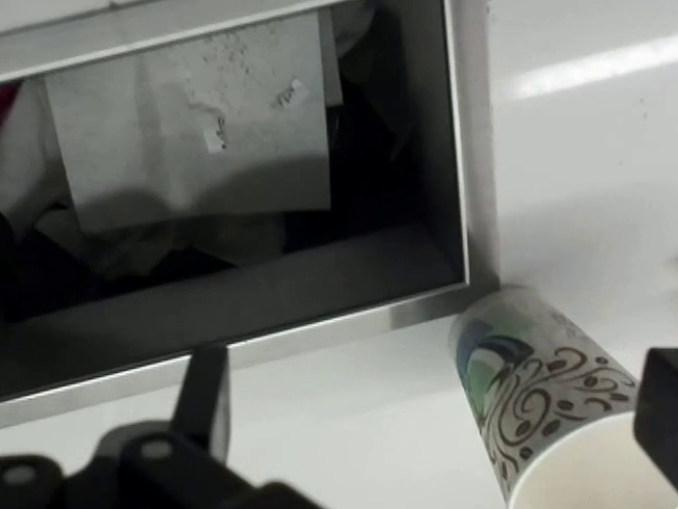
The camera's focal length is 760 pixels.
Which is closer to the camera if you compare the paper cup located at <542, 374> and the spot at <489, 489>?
The paper cup located at <542, 374>.
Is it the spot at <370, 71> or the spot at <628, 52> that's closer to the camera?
The spot at <628, 52>.
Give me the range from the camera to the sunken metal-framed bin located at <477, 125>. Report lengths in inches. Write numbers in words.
Fourteen inches.
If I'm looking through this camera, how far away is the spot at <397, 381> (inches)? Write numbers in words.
Seventeen inches.
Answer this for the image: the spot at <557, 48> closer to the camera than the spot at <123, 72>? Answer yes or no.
Yes.
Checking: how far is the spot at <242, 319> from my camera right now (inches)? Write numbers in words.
Sixteen inches.
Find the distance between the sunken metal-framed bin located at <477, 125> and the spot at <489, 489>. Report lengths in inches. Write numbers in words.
Ten inches.
